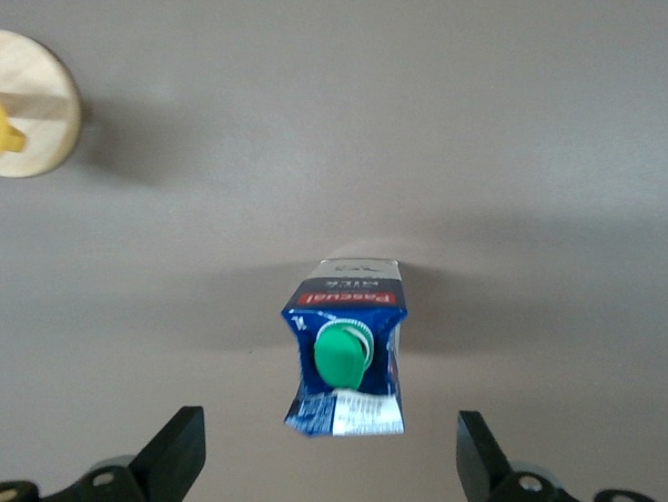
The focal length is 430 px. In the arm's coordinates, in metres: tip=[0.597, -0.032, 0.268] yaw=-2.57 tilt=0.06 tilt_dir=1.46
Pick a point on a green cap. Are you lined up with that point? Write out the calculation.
Green cap: pixel (344, 347)
Spot straight below the gripper: (343, 372)
Error right in the picture ~ 0.001 m
Error up in the picture ~ 0.014 m
Picture right, in the arm's axes = (cos(yaw), sin(yaw)) = (cos(-2.57), sin(-2.57)) = (-0.841, -0.541)
Picture up, in the arm's axes = (-sin(yaw), cos(yaw)) = (0.541, -0.841)
Move = error right * picture right + error up * picture up = 0.001 * (-0.841, -0.541) + 0.014 * (0.541, -0.841) = (0.007, -0.012) m
Target = tip + move = (0.597, -0.032) + (0.007, -0.012) = (0.604, -0.044) m
Length of the move = sqrt(0.007**2 + (-0.012)**2) = 0.014 m
Lined up (within 0.02 m)? 0.014 < 0.02, so yes
